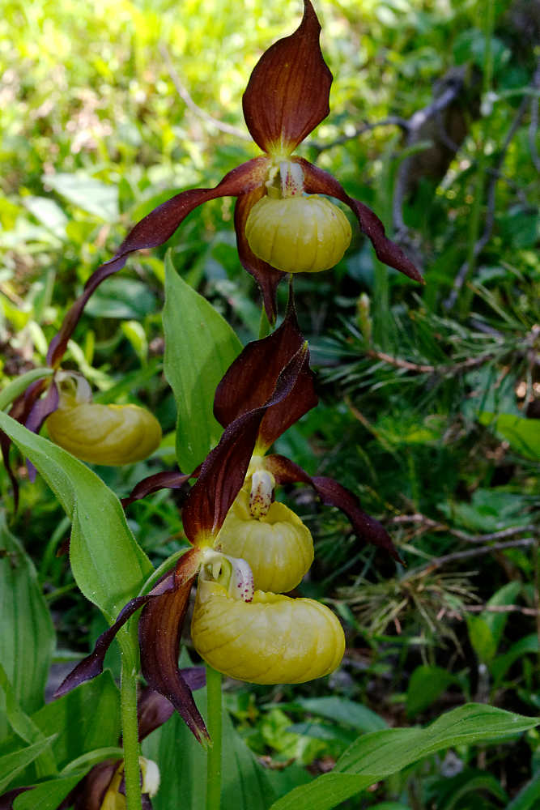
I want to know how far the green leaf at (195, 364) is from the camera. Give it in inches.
About 11.2 in
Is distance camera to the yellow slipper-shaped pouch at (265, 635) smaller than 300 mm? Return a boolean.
True
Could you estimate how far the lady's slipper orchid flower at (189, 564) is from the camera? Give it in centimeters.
About 25.9 cm
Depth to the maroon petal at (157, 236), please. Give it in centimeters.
About 27.2 cm
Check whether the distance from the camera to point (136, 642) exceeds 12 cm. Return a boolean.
True
